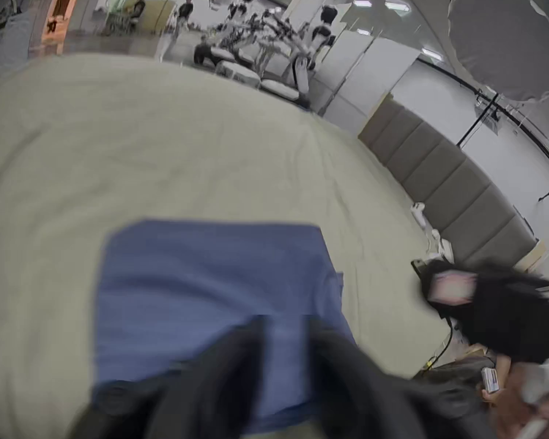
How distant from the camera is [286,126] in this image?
63.2 cm

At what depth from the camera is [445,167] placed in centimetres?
70.5

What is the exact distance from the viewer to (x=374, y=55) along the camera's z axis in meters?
2.258

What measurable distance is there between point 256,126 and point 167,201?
36.5cm

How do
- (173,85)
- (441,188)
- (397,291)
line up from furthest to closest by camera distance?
(441,188), (173,85), (397,291)

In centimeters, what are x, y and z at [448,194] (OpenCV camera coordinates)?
(75.0, -11.7, 68.9)

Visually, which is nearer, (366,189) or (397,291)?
(397,291)

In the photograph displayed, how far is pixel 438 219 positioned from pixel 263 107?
2.815 ft

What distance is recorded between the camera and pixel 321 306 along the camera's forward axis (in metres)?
0.188

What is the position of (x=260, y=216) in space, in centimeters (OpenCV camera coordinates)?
(-1.9, -0.4, 28.4)

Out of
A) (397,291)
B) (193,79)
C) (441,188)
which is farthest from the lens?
(441,188)

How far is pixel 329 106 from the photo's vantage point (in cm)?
310.8

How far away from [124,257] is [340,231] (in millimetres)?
322

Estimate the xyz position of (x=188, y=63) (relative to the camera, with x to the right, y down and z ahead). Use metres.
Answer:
(-1.565, -2.788, 2.851)

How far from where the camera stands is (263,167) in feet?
1.238

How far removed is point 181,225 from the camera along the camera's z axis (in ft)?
0.670

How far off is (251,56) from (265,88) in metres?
3.102

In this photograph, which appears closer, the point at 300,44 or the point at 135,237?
the point at 135,237

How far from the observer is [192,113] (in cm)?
40.3

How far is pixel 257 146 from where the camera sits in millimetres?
427

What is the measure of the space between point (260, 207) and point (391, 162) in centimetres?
97.3

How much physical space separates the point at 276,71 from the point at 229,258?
5780 millimetres
